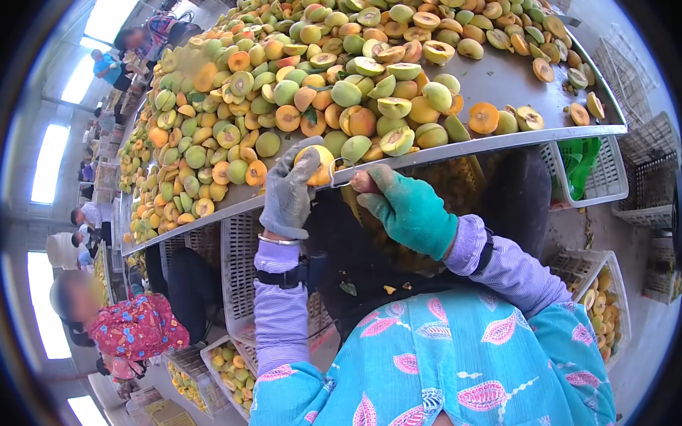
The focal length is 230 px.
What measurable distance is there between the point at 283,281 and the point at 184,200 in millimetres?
442

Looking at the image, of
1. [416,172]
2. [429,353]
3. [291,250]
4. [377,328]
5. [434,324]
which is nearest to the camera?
[429,353]

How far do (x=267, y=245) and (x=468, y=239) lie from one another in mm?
263

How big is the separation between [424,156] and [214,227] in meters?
0.957

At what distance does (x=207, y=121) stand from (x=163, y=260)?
0.775 meters

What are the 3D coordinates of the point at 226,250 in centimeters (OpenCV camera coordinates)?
(-39.7, 12.6, 70.2)

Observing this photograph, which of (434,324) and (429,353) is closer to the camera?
(429,353)

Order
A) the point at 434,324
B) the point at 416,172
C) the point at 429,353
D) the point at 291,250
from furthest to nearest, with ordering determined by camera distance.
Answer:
the point at 416,172 > the point at 291,250 > the point at 434,324 > the point at 429,353

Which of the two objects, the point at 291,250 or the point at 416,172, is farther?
the point at 416,172

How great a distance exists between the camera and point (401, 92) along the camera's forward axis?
0.355 meters

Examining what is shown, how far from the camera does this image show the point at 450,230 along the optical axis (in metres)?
0.237

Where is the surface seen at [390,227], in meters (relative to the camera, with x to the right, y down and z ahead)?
(0.057, 0.017, 0.256)

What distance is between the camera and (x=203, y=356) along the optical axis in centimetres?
71.8

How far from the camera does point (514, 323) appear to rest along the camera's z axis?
18.3 centimetres

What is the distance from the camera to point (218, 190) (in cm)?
53.0

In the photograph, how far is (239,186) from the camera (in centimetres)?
53.6

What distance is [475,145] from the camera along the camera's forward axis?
30.5 cm

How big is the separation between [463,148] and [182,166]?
70.2 centimetres

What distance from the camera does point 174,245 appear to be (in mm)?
950

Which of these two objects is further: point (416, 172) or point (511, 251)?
point (416, 172)

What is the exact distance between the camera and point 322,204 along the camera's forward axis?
1.505 ft

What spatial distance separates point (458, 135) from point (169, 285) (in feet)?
3.392

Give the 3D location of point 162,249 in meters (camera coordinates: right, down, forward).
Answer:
(-0.895, 0.171, 0.854)
